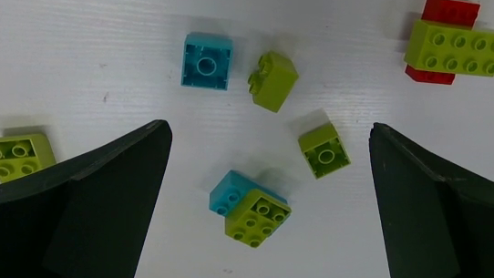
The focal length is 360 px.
Counting only the direction the gripper points, the small green brick at (x=441, y=47) is ahead of the jaw tips by 9.4 cm.
Measured along the approach axis, the fingertips are short of the red lego at (x=449, y=11) by 12.1 cm.
The lateral correction needed for the small green brick at (x=441, y=47) is to the right.
The red lego at (x=449, y=11) lies to the gripper's right.
